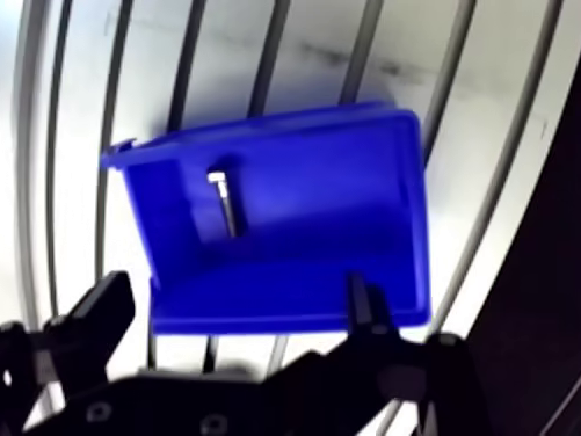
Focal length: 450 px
Which of point <579, 130> and point <89, 402> is the camera farther from? Answer: Point <579, 130>
Which lies at the greater depth: point <411, 128> or point <502, 176>? Answer: Point <502, 176>
Tell me how far into the scene point <100, 241> sits, measured from the camera. Answer: Approximately 315 mm
Looking at this photo, what's the depth of point <318, 165>? Answer: Approximately 259 mm
What's the range from the camera to point <73, 93>? Answer: Approximately 271 mm
